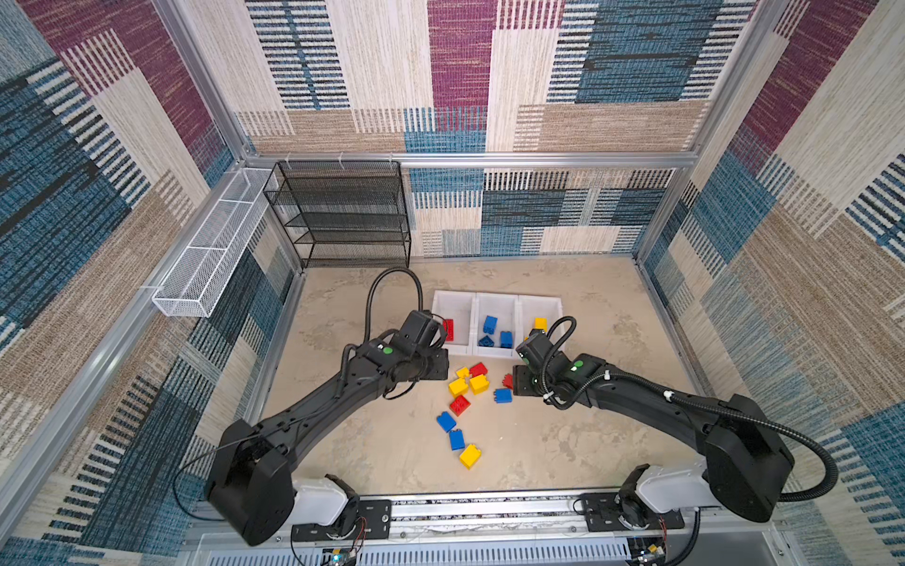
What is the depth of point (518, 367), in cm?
78.1
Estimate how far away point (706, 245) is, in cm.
94.2
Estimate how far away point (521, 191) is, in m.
1.077
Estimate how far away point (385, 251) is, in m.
1.235
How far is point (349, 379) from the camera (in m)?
0.528
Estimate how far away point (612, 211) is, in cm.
113.1
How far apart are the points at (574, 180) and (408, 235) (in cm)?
52.8
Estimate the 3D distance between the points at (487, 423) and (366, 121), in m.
0.806
